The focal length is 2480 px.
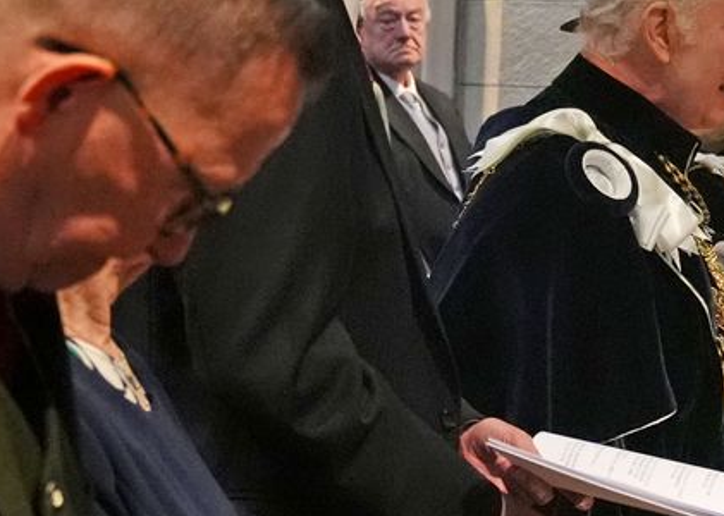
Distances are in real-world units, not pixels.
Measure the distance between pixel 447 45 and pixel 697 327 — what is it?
2520mm

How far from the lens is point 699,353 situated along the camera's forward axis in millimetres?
3207

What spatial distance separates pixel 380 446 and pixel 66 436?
0.96 meters

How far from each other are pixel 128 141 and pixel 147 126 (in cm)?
1

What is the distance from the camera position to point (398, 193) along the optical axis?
268 centimetres

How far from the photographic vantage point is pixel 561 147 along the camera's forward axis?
3188mm

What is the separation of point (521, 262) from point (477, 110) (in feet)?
8.61

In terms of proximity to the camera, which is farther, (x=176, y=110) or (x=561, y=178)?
(x=561, y=178)

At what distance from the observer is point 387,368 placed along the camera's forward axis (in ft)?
8.71

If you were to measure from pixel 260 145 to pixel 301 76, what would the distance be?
5 centimetres

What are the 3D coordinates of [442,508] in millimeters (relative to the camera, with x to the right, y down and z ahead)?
(85, 264, 2616)

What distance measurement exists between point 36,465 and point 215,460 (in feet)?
3.69

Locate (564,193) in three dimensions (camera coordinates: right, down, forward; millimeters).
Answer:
(257, -82, 3137)

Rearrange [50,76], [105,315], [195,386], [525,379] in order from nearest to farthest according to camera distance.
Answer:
[50,76] < [105,315] < [195,386] < [525,379]

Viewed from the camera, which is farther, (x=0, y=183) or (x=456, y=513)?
(x=456, y=513)

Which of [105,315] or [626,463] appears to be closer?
[105,315]

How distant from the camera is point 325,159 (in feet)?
8.33

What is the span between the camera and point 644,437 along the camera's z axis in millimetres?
3122

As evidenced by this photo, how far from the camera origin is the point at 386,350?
2.65 m

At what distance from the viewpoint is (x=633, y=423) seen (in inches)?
121

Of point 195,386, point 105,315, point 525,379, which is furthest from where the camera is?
point 525,379

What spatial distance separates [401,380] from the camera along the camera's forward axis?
2.67 metres

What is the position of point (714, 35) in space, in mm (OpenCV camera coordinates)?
(477, -302, 3342)
